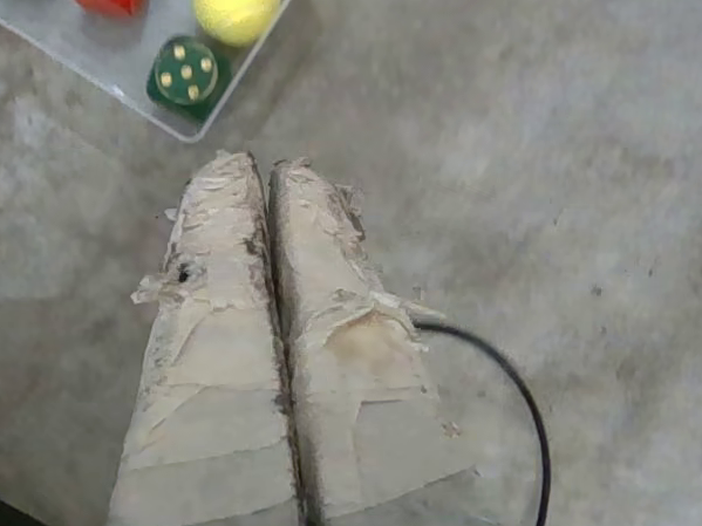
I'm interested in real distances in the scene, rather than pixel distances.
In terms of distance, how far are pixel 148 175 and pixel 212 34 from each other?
4.84 inches

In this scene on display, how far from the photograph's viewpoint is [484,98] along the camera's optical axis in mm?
622

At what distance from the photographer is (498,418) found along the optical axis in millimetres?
626

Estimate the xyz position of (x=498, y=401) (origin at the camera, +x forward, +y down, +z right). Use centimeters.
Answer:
(62.6, 10.7, 11.0)

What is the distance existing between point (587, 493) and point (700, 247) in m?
0.211

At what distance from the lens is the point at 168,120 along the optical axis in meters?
0.587

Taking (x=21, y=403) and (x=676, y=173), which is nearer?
(x=21, y=403)

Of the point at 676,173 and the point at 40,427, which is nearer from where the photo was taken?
the point at 40,427

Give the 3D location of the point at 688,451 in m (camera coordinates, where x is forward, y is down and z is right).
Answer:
(0.652, 0.145, 0.255)

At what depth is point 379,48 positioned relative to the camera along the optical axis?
0.611m

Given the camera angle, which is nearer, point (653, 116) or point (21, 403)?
point (21, 403)

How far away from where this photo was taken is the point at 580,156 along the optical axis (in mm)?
633

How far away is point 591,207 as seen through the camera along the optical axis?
2.081 ft

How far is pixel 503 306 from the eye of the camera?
0.626 meters

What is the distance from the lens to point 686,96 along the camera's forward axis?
2.115ft

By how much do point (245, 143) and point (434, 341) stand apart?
21.6 centimetres

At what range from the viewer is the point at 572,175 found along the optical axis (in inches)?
24.87

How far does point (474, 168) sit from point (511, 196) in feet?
0.119

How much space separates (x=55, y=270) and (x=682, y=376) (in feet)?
1.644

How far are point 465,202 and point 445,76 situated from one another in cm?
10.1

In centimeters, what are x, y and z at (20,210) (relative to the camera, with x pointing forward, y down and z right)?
(57.4, -4.2, -26.9)
